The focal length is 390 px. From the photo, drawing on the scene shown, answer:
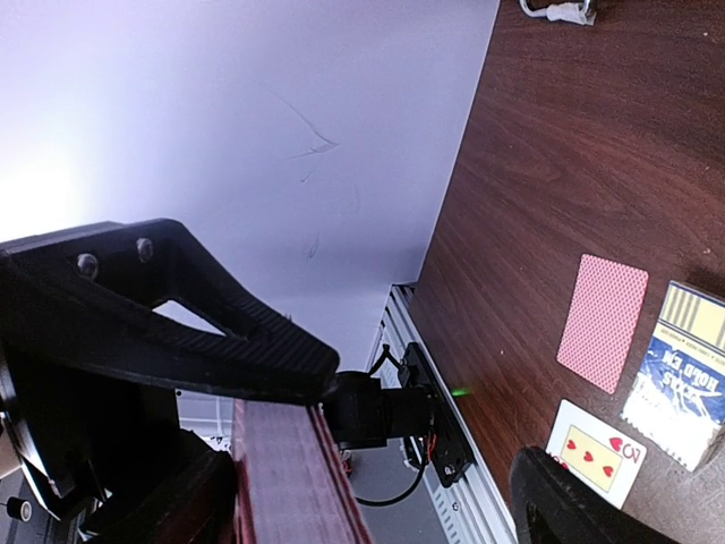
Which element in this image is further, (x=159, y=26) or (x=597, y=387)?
(x=159, y=26)

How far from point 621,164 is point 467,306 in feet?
0.757

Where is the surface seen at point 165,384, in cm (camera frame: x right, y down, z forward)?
(-4.1, 2.3, 6.8)

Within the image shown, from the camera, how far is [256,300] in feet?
0.323

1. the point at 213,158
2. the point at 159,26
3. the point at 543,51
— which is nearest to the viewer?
the point at 543,51

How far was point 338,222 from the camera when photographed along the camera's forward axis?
1.774ft

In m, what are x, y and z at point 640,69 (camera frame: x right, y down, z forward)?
(0.194, -0.142, 0.201)

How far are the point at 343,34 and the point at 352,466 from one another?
30.74 inches

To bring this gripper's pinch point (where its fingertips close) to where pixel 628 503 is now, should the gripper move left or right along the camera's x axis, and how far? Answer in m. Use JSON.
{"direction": "right", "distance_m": 0.175}

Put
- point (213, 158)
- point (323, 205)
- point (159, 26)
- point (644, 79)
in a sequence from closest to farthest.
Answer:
1. point (644, 79)
2. point (159, 26)
3. point (213, 158)
4. point (323, 205)

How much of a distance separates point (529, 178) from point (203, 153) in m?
0.384

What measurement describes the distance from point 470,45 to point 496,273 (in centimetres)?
30.0

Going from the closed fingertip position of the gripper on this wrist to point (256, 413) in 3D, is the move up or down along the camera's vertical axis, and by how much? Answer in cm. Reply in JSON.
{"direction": "up", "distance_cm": 2.7}

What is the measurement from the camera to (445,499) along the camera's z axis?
398 millimetres

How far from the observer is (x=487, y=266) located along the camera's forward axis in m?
0.383

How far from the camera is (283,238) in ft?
1.759

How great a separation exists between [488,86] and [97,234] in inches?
16.48

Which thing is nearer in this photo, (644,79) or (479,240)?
(644,79)

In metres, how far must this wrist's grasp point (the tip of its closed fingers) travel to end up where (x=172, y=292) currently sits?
0.078

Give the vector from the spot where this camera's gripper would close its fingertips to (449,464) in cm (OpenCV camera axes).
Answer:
(9.0, 16.5, 29.8)

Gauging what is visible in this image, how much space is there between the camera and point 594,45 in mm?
240

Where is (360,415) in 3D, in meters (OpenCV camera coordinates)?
(-0.008, 0.154, 0.387)

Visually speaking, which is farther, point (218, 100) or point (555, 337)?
point (218, 100)

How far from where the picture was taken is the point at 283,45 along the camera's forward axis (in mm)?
396

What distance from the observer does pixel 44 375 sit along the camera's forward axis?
0.245 feet

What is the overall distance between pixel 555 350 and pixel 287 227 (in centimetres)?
38.2

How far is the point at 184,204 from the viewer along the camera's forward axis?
47.5 centimetres
